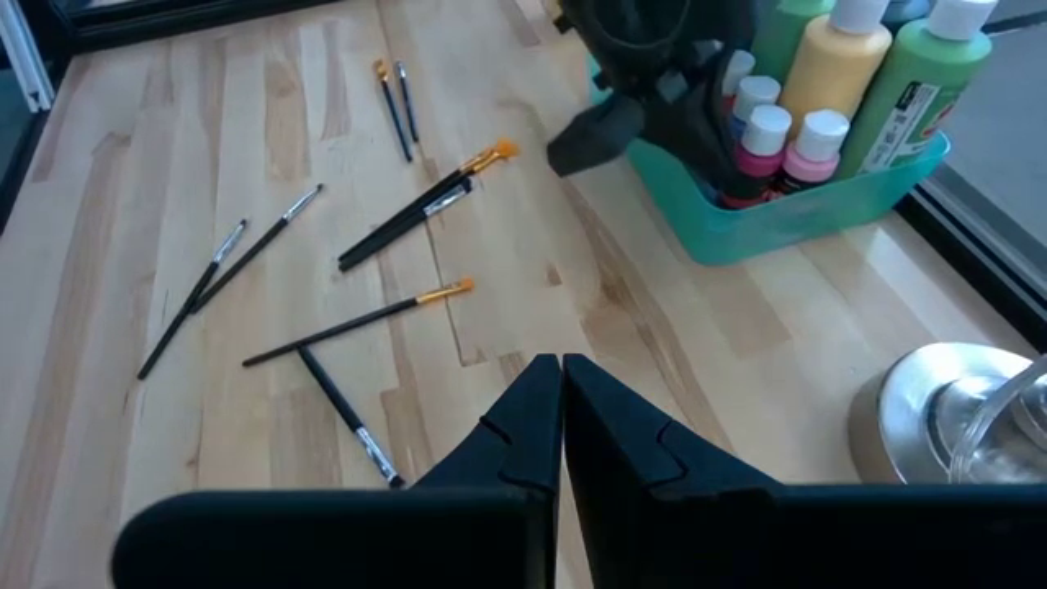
Please check if the pink bottle at [812, 154]'s width goes beyond 2 centimetres. Reply YES or NO.
YES
Distance of the pink bottle at [812, 154] from the lens (cm)? Roughly is fine. Spell it out.
thirty-three centimetres
What's the overall length of the pink bottle at [812, 154] (cm)? Roughly is fine. Spell it out.
five centimetres
